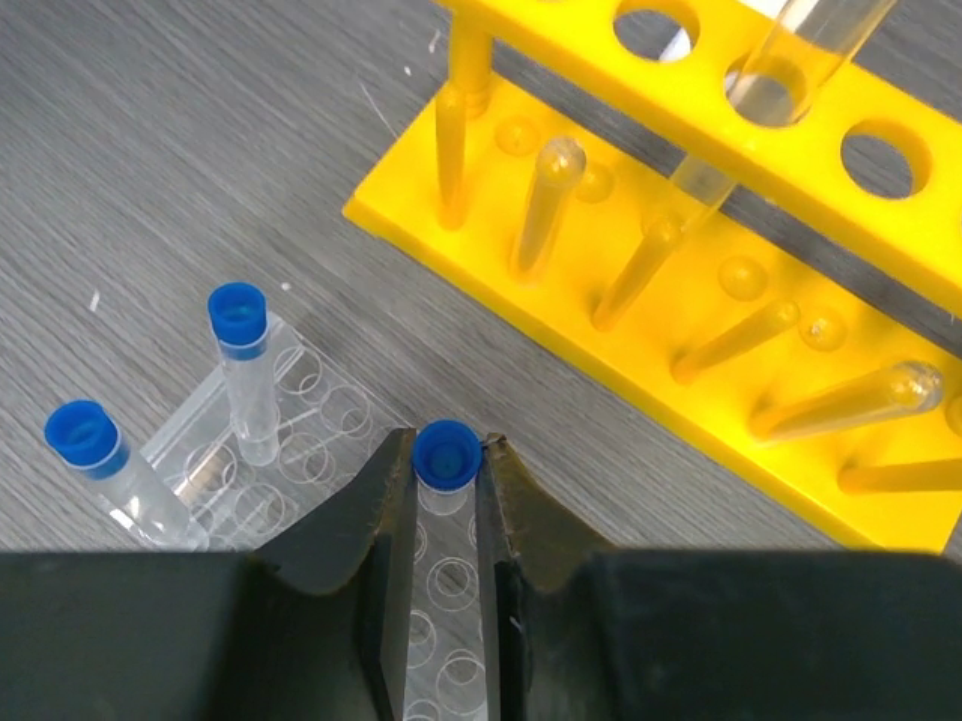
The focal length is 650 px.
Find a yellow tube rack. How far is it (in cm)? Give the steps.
Location: (865, 479)
Endpoints: (657, 418), (854, 66)
Apparent size = √((854 - 657)² + (418 - 66)²) = 403 px
True size ≈ 11.4 cm
Depth = focal length · true size / apparent size = 650 · 11.4 / 403 = 18.4 cm
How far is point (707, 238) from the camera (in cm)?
23.0
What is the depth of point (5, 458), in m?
0.222
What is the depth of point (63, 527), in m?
0.217
